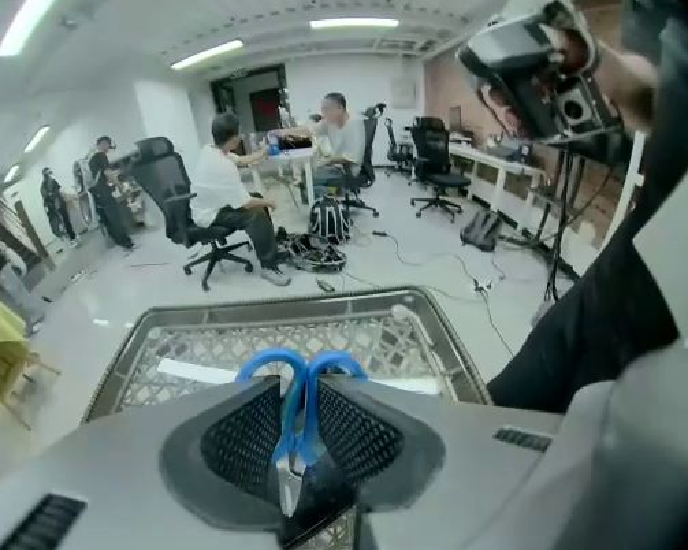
Query: Depth estimate for pixel (412, 327), please. Tell me briefly.
Result: Estimated at 35 cm.
Query: distance camera pixel (170, 116)
Tell me briefly.
Result: Roughly 214 cm from the viewpoint.
Query: Estimate the camera's range to pixel (368, 360). Answer in a sentence.
Result: It's roughly 31 cm from the lens.
Query: Please verify whether the lens is less than 400 cm from pixel (421, 163). Reply YES or NO.
Result: YES.
Query: I want to know how far pixel (361, 286) is from the camera. Tell me briefly.
Result: Around 142 cm.
Query: checking depth order, pixel (339, 223) or pixel (298, 285) nearer the camera? Tell me briefly.
Result: Pixel (298, 285).
